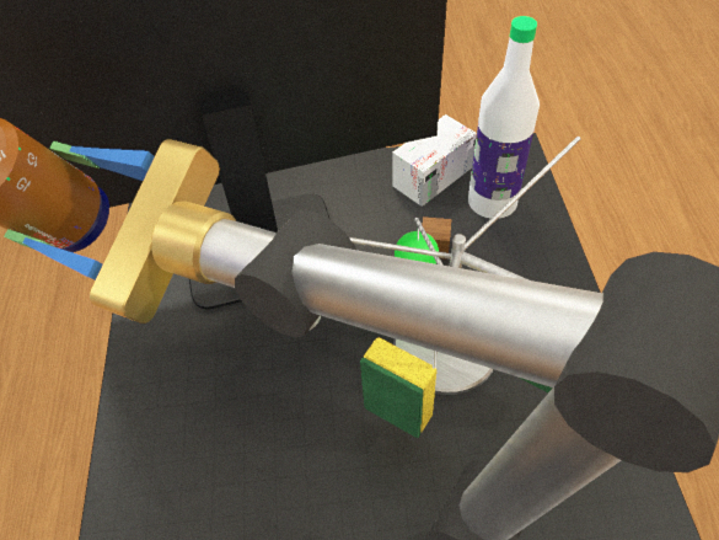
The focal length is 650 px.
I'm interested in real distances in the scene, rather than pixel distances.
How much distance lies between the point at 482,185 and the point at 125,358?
548mm

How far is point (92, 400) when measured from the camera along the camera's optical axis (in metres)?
1.82

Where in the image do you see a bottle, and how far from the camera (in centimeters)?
(505, 127), 84.0 centimeters

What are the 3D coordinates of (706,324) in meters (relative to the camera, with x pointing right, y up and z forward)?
(0.135, -0.021, 0.249)

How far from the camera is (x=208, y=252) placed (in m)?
0.47

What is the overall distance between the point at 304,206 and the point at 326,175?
0.271ft

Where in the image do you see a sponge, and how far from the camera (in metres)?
(398, 386), 0.642 metres

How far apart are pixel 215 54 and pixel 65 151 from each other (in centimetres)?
20.8

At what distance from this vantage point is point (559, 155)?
2.297ft

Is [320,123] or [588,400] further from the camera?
[320,123]

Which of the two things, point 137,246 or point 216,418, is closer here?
point 137,246

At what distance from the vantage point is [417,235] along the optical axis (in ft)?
2.63

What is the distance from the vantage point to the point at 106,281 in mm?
496

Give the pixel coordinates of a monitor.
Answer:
[215,76]

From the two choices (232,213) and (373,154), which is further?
(373,154)

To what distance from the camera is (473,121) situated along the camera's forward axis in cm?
248.4

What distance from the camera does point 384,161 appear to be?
1.06 metres

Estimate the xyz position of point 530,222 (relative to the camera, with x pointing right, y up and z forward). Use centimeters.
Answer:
(25.8, 7.2, 97.2)

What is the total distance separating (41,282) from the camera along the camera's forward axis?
6.856 ft

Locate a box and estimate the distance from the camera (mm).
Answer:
(434, 161), 954 mm

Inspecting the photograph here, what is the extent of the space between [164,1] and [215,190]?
0.43 m
